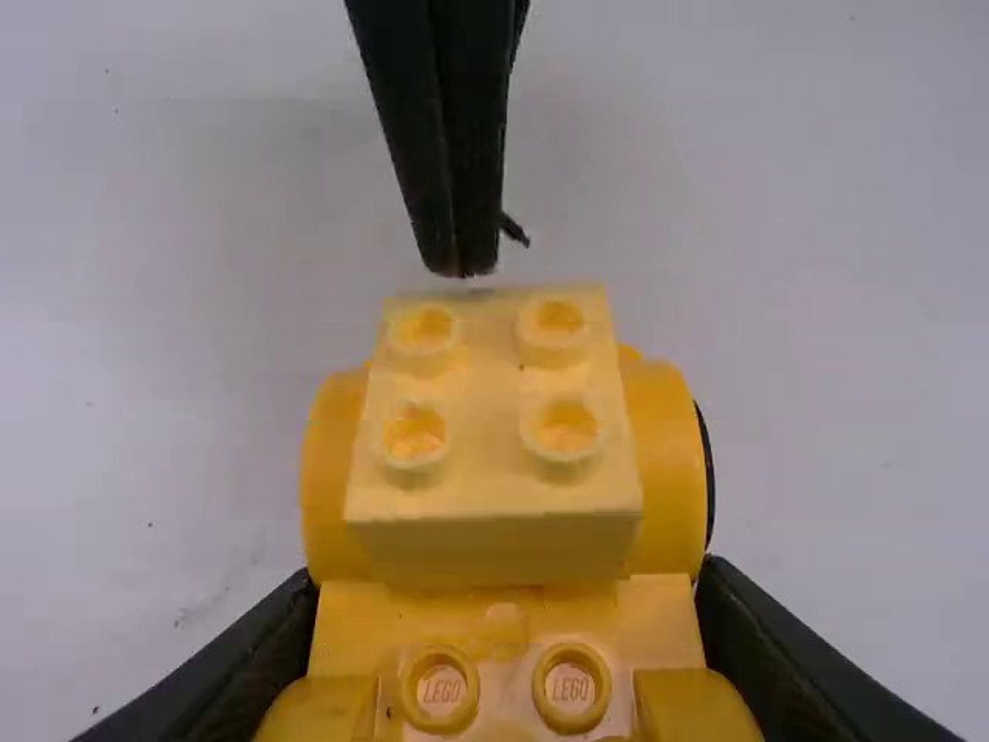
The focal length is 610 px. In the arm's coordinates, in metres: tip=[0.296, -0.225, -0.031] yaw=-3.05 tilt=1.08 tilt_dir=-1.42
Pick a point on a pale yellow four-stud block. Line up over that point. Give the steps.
Pale yellow four-stud block: at (495, 410)
Where the gripper would land: (510, 595)
Offset right in the image ≈ 0.002 m
Offset up in the image ≈ 0.011 m
Image right, in the arm's axes = (cos(yaw), sin(yaw)) = (cos(-3.05), sin(-3.05)) = (-0.996, -0.091)
Image up, in the arm's axes = (-sin(yaw), cos(yaw)) = (0.091, -0.996)
Move = offset right × image right + offset up × image up = 0.002 × (-0.996, -0.091) + 0.011 × (0.091, -0.996) = (-0.001, -0.011) m
New position = tip + move = (0.296, -0.225) + (-0.001, -0.011) = (0.295, -0.236) m
Distance to move = √((-0.001)² + (-0.011)²) = 0.011 m
Lined up before the move (within 0.02 m)? 0.011 < 0.02, so yes
